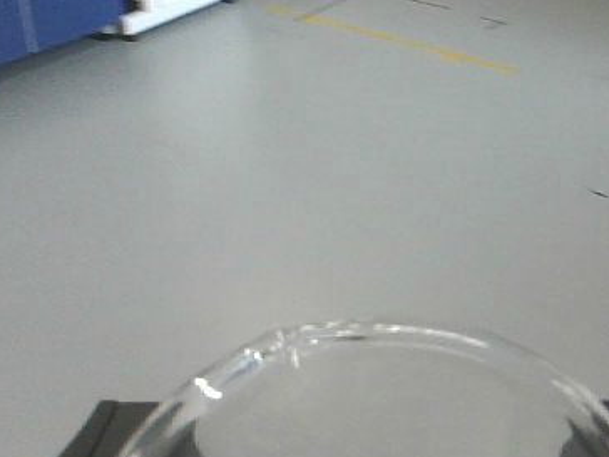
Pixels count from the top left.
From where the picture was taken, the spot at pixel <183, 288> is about 180.8 cm away.
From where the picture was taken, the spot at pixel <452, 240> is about 198.1 cm away.
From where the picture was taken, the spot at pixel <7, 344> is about 166.5 cm away.
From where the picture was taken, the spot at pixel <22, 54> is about 263.9 cm away.
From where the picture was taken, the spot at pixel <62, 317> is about 173.3 cm away.
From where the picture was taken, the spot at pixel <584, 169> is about 228.7 cm away.
